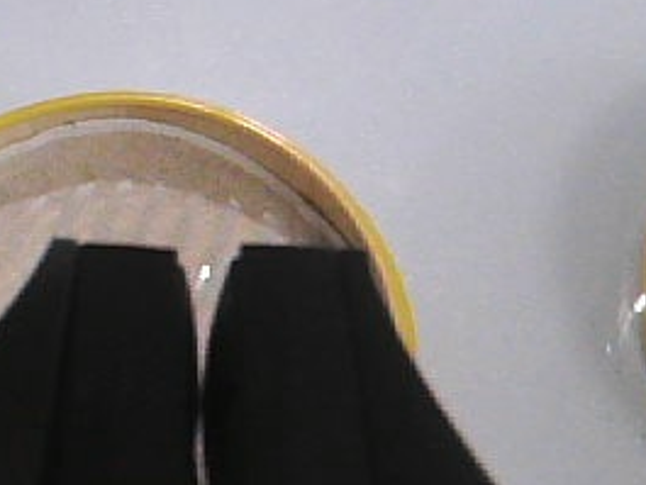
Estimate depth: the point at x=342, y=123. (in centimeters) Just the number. 55
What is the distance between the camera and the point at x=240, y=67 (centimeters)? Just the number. 56
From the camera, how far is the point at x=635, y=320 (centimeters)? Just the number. 50
